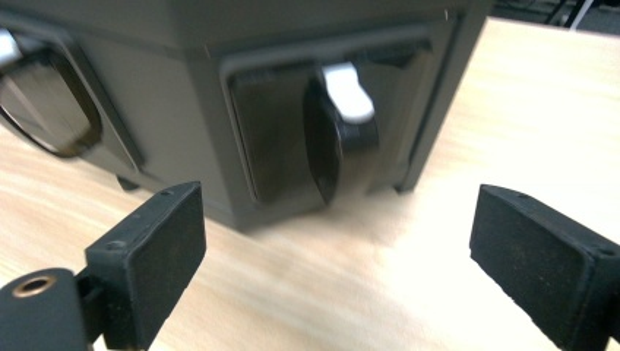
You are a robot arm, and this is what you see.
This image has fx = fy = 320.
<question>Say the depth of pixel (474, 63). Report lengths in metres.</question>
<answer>It's roughly 0.327 m from the lens.</answer>
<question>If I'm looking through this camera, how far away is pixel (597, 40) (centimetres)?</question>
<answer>Depth: 35.7 cm.</answer>
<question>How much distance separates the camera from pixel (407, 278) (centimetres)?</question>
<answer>That's 18.3 cm.</answer>
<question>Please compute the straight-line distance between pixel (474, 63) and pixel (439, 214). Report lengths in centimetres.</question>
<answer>It's about 20.2 cm.</answer>
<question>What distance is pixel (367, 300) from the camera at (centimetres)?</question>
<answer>Its depth is about 17.5 cm.</answer>
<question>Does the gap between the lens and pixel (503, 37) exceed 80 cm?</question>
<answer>No</answer>
